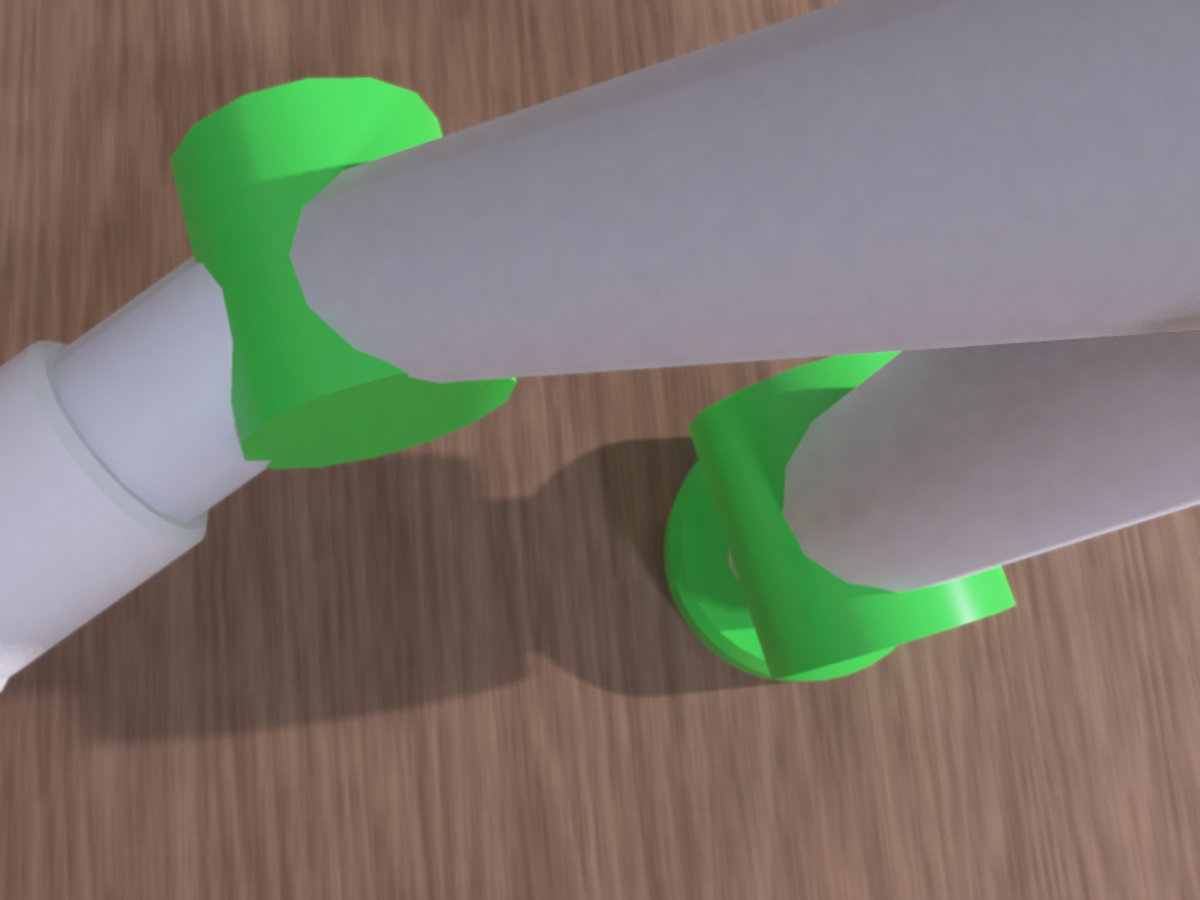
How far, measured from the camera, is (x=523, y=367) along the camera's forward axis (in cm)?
24.1

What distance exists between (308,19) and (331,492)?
20.0cm

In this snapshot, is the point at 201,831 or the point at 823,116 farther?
the point at 201,831

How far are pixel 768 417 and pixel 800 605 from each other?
0.05 metres

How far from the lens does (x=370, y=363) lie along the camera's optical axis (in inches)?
10.58

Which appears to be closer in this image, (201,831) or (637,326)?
(637,326)

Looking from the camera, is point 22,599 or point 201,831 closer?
point 22,599

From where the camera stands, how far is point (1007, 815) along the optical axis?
1.389 feet

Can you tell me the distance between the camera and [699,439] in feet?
1.12

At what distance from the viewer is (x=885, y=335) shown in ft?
0.58

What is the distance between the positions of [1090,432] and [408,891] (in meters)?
0.31

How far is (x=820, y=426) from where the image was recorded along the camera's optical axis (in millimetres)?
300

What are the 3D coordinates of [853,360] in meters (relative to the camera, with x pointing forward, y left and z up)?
(0.317, -0.069, 0.024)

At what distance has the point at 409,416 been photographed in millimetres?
306

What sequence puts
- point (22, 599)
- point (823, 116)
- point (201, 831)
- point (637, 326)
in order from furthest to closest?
point (201, 831), point (22, 599), point (637, 326), point (823, 116)

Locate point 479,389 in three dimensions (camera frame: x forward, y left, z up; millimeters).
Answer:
(301, 31, 16)

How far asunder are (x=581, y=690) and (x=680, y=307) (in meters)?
0.26

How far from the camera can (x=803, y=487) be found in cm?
30.1

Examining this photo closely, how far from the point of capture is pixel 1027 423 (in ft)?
0.66

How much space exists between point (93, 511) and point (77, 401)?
2.7 centimetres

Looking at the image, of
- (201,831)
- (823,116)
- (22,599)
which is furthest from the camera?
(201,831)

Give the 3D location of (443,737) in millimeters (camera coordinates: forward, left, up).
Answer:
(427, 57, -105)

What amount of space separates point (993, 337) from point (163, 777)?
0.36 metres
